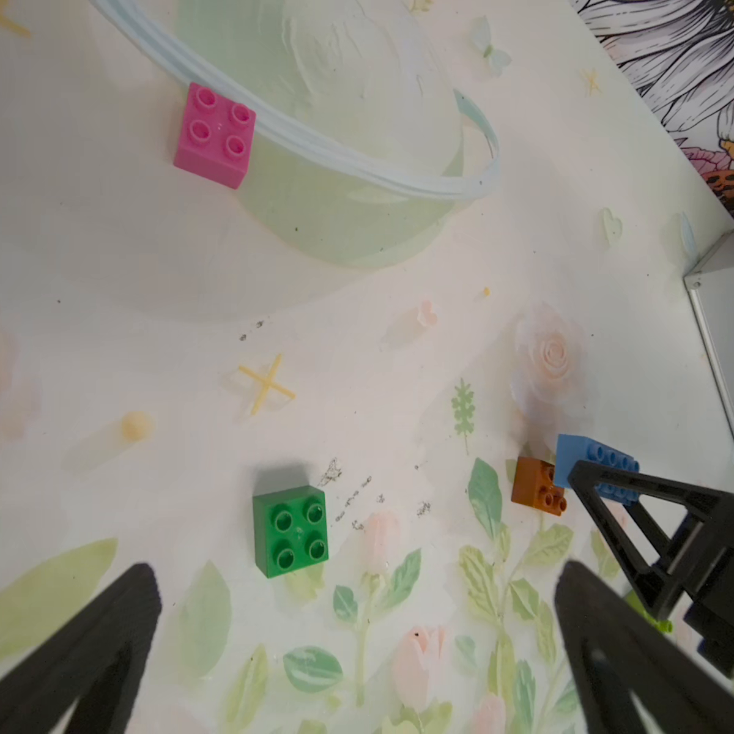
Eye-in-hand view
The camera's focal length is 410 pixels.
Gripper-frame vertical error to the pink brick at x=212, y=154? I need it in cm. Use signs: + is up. 7.9
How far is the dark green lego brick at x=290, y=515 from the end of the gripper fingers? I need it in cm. 10.6
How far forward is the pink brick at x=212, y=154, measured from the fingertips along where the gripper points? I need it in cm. 15.0
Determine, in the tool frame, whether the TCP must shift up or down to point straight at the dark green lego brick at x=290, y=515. down
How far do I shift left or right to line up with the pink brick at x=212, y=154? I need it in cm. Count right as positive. -7.0
